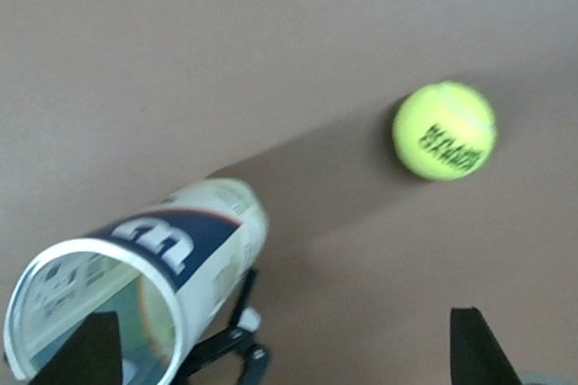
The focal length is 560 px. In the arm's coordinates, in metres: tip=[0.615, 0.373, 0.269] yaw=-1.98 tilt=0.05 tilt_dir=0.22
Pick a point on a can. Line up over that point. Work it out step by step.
Can: pixel (166, 265)
Where the gripper would land: (316, 165)
Error right in the image ~ -0.058 m
Error up in the image ~ -0.011 m
Image right, in the arm's axes = (cos(yaw), sin(yaw)) = (cos(-1.98), sin(-1.98)) = (-0.398, -0.917)
Image up, in the arm's axes = (-sin(yaw), cos(yaw)) = (0.917, -0.398)
Move = error right * image right + error up * image up = -0.058 * (-0.398, -0.917) + (-0.011) * (0.917, -0.398) = (0.013, 0.058) m
Goal = tip + move = (0.615, 0.373) + (0.013, 0.058) = (0.628, 0.431) m
Distance to move = sqrt(0.013**2 + 0.058**2) = 0.059 m
Lined up to begin with (within 0.02 m)? 0.059 >= 0.02, so no
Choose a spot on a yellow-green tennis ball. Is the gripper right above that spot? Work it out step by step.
Yellow-green tennis ball: pixel (443, 125)
Where the gripper would land: (316, 165)
Error right in the image ~ 0.087 m
Error up in the image ~ 0.036 m
Image right, in the arm's axes = (cos(yaw), sin(yaw)) = (cos(-1.98), sin(-1.98)) = (-0.398, -0.917)
Image up, in the arm's axes = (-sin(yaw), cos(yaw)) = (0.917, -0.398)
Move = error right * image right + error up * image up = 0.087 * (-0.398, -0.917) + 0.036 * (0.917, -0.398) = (-0.002, -0.094) m
Goal = tip + move = (0.615, 0.373) + (-0.002, -0.094) = (0.613, 0.279) m
Distance to move = sqrt((-0.002)**2 + (-0.094)**2) = 0.094 m
Lined up (within 0.02 m)? 0.094 >= 0.02, so no
